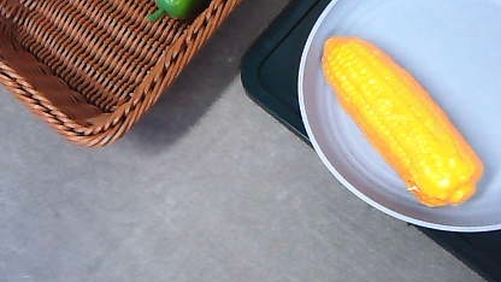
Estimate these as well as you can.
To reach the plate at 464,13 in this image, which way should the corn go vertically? up
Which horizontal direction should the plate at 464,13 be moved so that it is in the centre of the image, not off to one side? left
